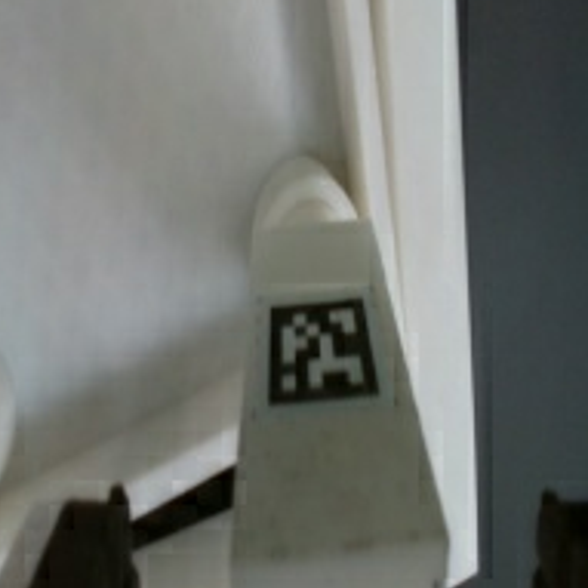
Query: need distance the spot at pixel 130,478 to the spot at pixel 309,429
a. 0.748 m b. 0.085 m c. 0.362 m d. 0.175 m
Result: b.
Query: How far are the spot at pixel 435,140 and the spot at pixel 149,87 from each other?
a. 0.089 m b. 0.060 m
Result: a.
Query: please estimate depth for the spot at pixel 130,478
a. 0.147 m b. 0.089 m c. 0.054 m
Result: a.
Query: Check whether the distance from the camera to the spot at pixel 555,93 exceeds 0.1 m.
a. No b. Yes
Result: b.
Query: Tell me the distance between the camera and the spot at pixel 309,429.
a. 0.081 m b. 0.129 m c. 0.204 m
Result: a.
